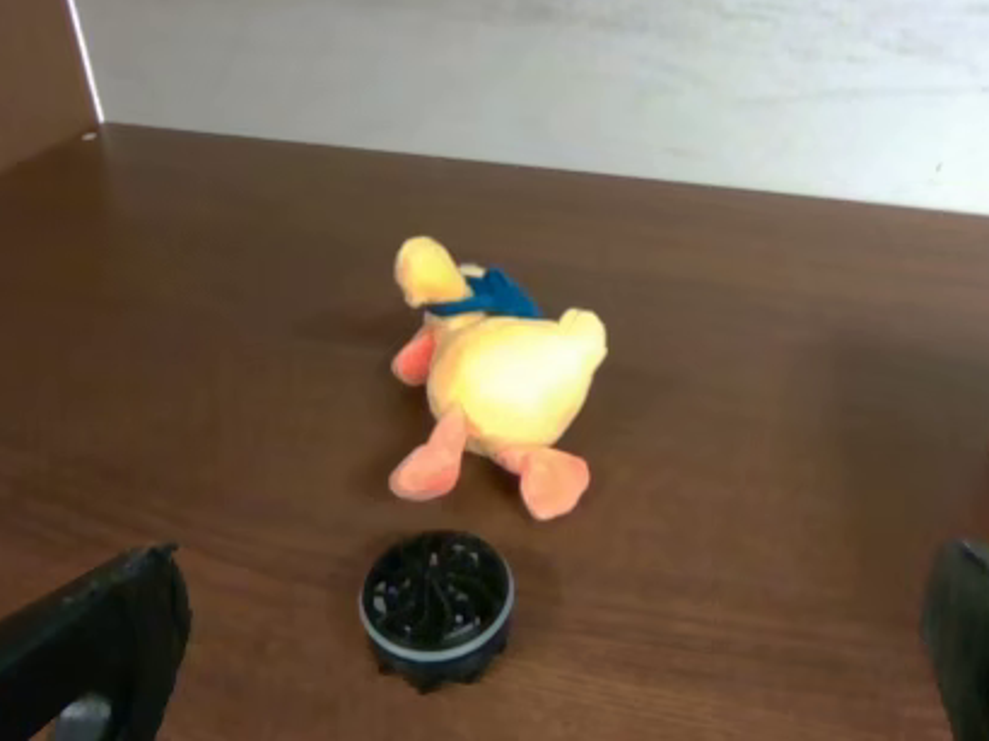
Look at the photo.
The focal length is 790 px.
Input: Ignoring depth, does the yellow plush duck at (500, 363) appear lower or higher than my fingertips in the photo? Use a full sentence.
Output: In the photo, the yellow plush duck at (500, 363) appears higher than the fingertips.
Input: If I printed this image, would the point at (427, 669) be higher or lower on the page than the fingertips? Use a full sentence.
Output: In the image, the point at (427, 669) appears lower than the fingertips.
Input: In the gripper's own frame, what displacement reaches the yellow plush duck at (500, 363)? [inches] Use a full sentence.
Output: Shift 1.0 in to the left, 3.5 in down and 8.2 in forward.
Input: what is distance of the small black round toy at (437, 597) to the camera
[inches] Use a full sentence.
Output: The camera sees the small black round toy at (437, 597) at a depth of 10.2 in.
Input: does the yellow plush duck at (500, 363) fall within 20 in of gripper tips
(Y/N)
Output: Y
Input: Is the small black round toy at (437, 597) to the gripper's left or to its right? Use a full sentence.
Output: With the gripper as reference, the small black round toy at (437, 597) sits to the left.
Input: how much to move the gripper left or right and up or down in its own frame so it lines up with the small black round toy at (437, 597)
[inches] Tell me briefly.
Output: You'd move 1.6 in to the left and 5.0 in down.
